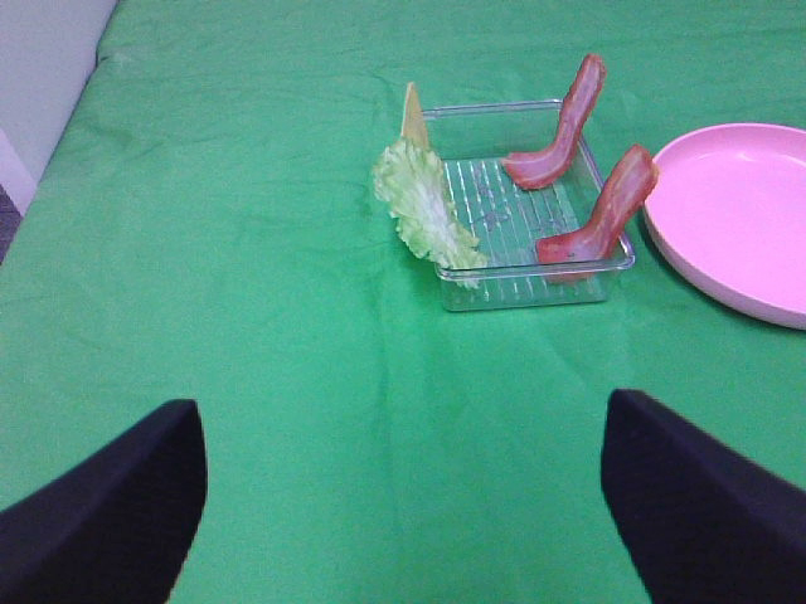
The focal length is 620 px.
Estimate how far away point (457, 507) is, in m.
0.357
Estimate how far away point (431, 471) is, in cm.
37.1
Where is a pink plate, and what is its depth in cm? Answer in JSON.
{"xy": [726, 206], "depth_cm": 50.7}
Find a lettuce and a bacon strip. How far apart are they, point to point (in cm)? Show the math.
Lettuce: pixel (409, 176), depth ≈ 43.8 cm
Bacon strip: pixel (533, 170), depth ≈ 53.8 cm
Difference in the image plane ≈ 11.0 cm
Depth difference = 53.8 − 43.8 = 10.0 cm
Total distance = √(difference in the image plane² + depth difference²) = √(11.0² + 10.0²) = 14.9 cm
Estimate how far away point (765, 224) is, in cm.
49.3
